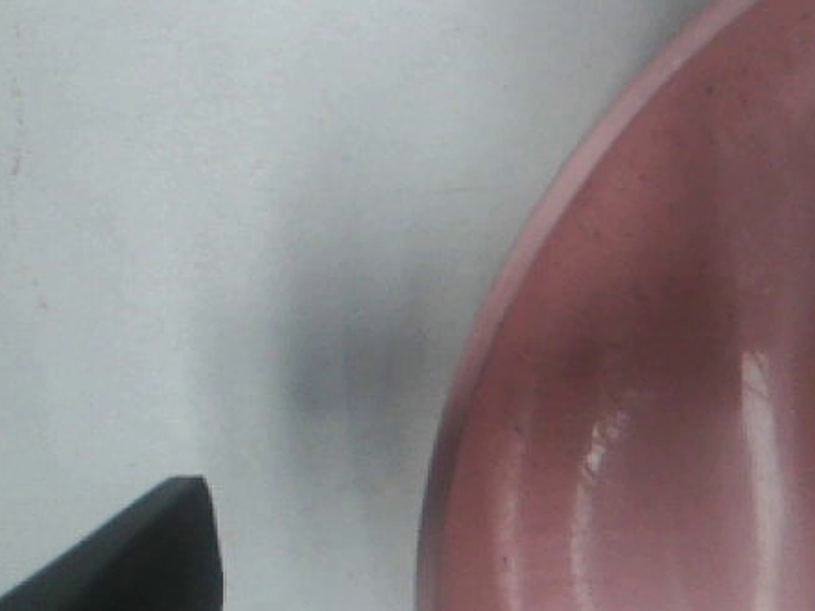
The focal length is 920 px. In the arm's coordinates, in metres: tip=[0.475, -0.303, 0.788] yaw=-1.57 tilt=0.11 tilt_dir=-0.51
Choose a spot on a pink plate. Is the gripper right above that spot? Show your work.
Pink plate: at (703, 434)
Going straight down, the gripper lands at: (507, 443)
Error right in the picture ≈ 0.031 m
Error up in the picture ≈ 0.002 m
Picture right, in the arm's axes = (cos(yaw), sin(yaw)) = (cos(-1.57), sin(-1.57)) = (0.001, -1.000)
Picture up, in the arm's axes = (-sin(yaw), cos(yaw)) = (1.000, 0.001)
Move = error right × picture right + error up × picture up = 0.031 × (0.001, -1.000) + 0.002 × (1.000, 0.001) = (0.002, -0.031) m
New position = tip + move = (0.475, -0.303) + (0.002, -0.031) = (0.477, -0.334) m
Distance to move = √(0.002² + (-0.031)²) = 0.031 m
Lined up (within 0.02 m)? 0.031 ≥ 0.02, so no
